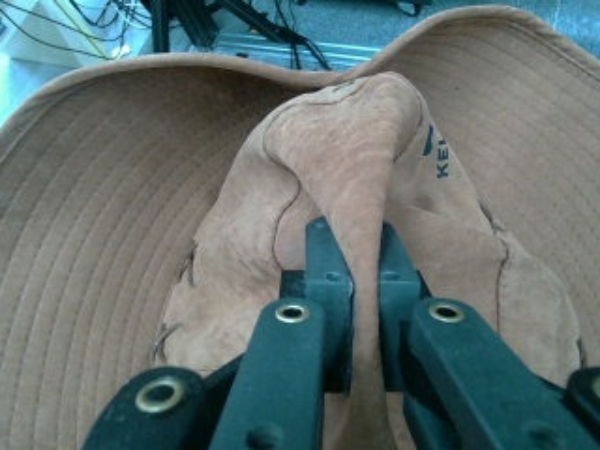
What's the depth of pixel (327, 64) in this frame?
approximately 4.4 feet
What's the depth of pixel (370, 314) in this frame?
approximately 0.3 feet
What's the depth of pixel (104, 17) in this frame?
approximately 4.8 feet
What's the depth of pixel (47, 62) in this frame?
approximately 5.2 feet
